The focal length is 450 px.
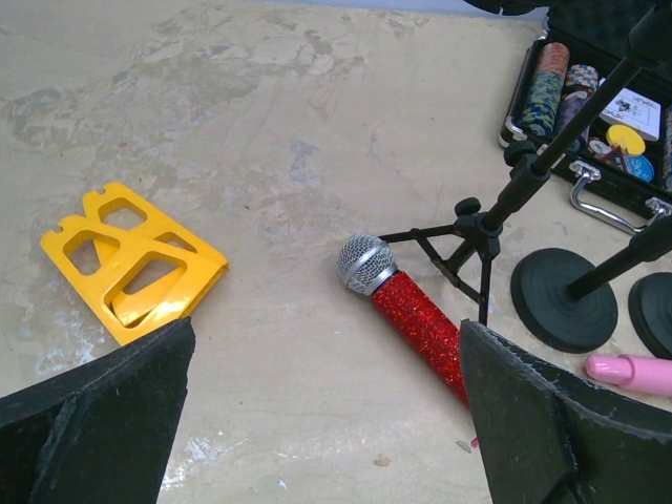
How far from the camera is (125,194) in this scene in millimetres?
400

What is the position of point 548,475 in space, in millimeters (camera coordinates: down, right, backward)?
(41, 39, -81)

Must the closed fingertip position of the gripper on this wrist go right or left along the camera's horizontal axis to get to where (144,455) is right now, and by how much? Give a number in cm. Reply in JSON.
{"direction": "left", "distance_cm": 4.4}

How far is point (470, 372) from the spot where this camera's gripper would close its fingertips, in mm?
47

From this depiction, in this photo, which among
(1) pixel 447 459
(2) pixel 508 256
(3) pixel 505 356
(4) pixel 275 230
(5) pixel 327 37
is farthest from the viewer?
(5) pixel 327 37

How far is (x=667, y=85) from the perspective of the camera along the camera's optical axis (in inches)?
23.63

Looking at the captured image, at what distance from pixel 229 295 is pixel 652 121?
0.580 meters

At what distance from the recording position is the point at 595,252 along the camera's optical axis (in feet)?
1.597

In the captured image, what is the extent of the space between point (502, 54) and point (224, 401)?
58.4 cm

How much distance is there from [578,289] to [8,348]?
1.572 ft

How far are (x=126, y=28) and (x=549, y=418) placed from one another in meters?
0.593

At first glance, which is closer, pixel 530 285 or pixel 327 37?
pixel 530 285

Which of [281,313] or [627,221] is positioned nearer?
[281,313]

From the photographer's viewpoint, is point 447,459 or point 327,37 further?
point 327,37

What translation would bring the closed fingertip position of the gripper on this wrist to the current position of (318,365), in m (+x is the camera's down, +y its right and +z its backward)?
(0.069, -0.011, -0.225)

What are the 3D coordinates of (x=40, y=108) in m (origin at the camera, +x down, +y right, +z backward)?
(-0.140, -0.288, -0.446)

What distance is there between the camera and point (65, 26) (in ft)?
1.656

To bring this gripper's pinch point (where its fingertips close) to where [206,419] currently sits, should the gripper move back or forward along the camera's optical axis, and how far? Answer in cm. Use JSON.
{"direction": "forward", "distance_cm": 19.1}

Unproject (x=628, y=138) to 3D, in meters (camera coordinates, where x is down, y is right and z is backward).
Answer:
(-0.144, 0.369, -0.553)

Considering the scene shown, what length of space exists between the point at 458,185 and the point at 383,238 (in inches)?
5.03

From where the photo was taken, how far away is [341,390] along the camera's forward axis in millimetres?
367

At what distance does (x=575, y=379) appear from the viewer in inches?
3.66

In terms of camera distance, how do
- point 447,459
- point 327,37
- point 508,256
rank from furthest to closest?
point 327,37 → point 508,256 → point 447,459

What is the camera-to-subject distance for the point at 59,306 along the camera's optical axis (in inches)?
14.13

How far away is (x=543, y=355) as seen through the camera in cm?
41.4

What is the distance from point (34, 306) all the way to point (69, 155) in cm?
15.0

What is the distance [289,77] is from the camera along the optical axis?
52.9 centimetres
